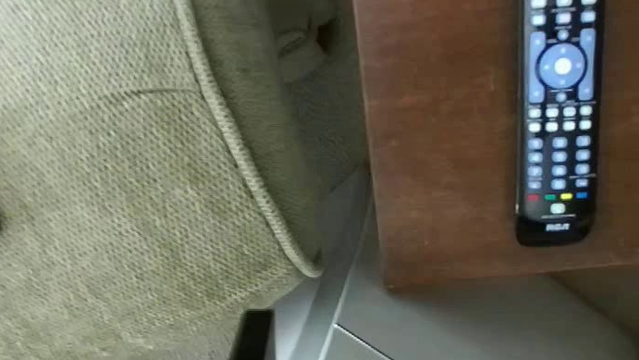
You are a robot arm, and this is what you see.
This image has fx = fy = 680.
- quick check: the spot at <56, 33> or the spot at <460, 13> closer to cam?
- The spot at <56, 33>.
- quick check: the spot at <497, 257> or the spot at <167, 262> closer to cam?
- The spot at <167, 262>.
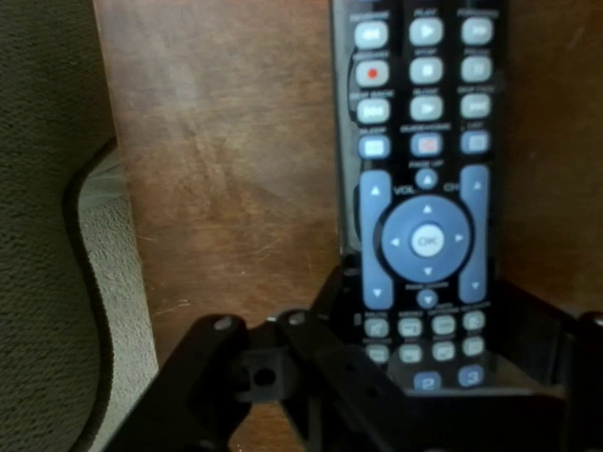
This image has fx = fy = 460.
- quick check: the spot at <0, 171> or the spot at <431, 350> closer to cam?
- The spot at <431, 350>.
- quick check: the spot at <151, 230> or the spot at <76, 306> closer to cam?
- The spot at <151, 230>.
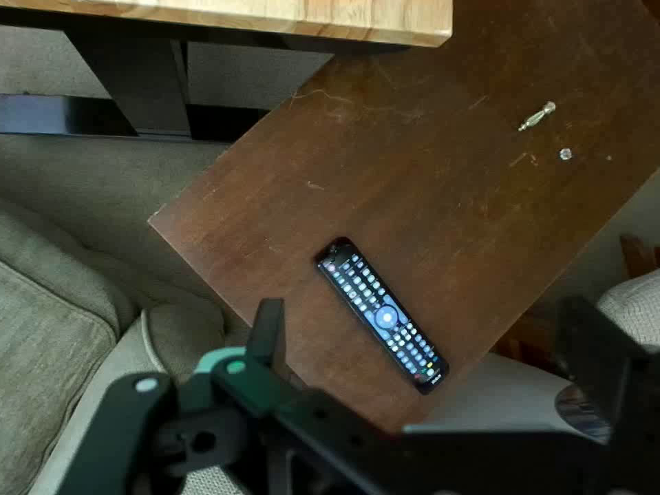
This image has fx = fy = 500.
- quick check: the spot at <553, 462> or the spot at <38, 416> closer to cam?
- The spot at <553, 462>.
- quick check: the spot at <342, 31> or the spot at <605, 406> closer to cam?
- The spot at <605, 406>.
